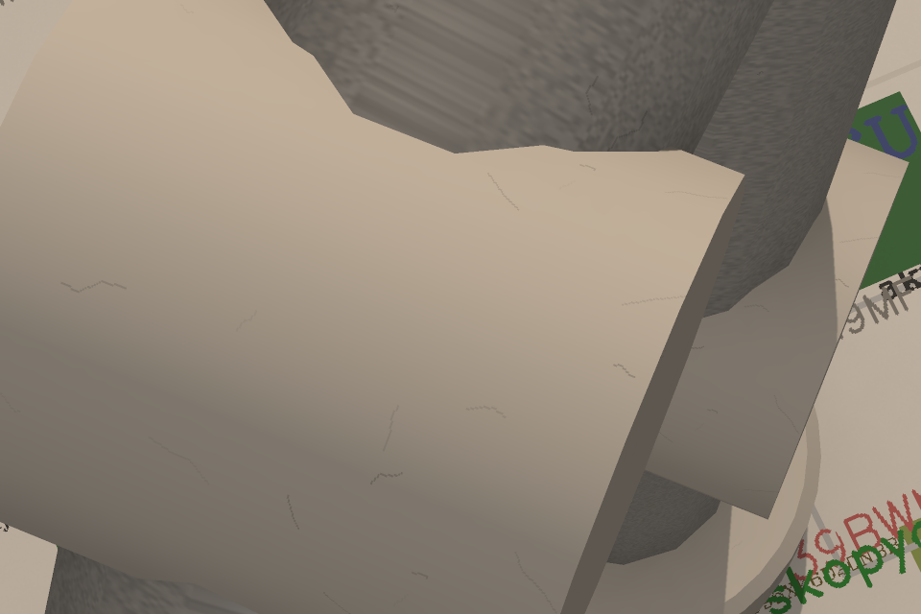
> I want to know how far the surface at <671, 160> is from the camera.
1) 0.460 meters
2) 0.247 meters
1
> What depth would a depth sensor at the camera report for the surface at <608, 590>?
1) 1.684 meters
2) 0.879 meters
2
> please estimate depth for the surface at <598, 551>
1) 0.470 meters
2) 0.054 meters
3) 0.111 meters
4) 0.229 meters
1
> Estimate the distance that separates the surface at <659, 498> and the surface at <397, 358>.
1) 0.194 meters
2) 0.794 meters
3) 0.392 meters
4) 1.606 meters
3
